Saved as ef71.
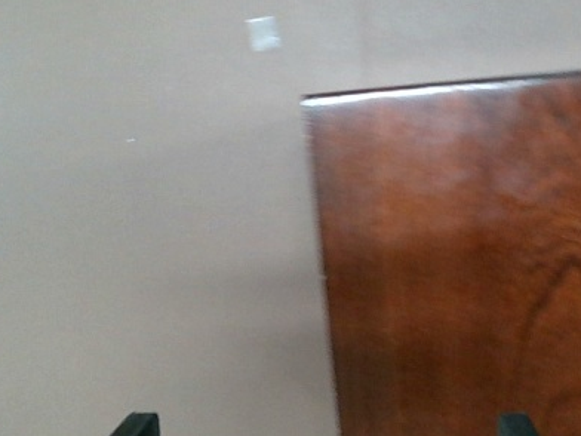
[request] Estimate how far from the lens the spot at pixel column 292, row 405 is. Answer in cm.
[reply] 60.3 centimeters
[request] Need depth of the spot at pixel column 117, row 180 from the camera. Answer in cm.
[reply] 59.4 centimeters
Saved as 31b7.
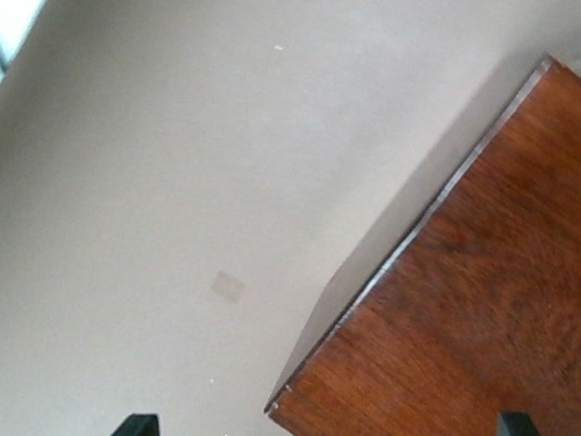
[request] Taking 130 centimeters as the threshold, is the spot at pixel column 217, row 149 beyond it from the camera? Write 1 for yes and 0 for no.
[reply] 0
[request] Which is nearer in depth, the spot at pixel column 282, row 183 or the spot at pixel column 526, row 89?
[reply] the spot at pixel column 526, row 89
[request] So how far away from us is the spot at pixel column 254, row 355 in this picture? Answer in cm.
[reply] 58.0 centimeters
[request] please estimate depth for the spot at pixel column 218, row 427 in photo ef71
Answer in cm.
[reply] 61.9 centimeters
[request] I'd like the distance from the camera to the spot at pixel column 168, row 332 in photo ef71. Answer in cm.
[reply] 61.1 centimeters
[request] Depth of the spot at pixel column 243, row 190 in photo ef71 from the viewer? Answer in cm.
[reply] 57.7 centimeters
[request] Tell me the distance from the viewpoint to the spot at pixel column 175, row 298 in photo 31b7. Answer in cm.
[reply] 58.4 centimeters
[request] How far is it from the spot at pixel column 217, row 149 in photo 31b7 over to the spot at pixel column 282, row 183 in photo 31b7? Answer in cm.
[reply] 6.7 centimeters
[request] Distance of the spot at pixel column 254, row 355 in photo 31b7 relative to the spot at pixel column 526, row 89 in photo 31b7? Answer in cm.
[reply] 39.8 centimeters
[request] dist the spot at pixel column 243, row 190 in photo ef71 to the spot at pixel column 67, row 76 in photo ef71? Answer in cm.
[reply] 20.3 centimeters
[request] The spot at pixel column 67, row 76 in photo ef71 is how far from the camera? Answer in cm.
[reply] 58.6 centimeters
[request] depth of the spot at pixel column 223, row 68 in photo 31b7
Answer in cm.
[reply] 51.8 centimeters
